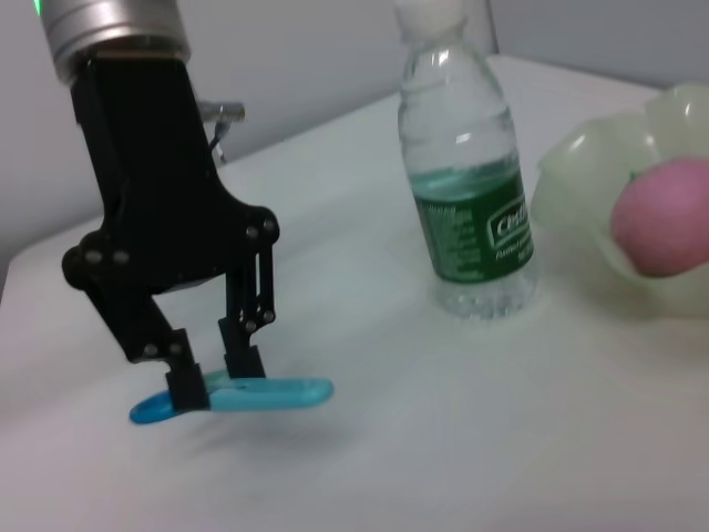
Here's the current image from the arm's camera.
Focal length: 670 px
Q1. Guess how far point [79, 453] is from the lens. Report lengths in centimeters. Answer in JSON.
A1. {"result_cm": 39.4}

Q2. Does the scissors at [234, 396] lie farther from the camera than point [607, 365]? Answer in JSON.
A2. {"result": false}

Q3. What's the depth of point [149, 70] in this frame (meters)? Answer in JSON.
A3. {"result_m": 0.259}

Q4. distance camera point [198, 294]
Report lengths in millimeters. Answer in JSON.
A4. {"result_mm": 519}

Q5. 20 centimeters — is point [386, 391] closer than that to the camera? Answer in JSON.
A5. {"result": false}

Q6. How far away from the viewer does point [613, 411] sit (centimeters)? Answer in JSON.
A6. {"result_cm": 30.7}

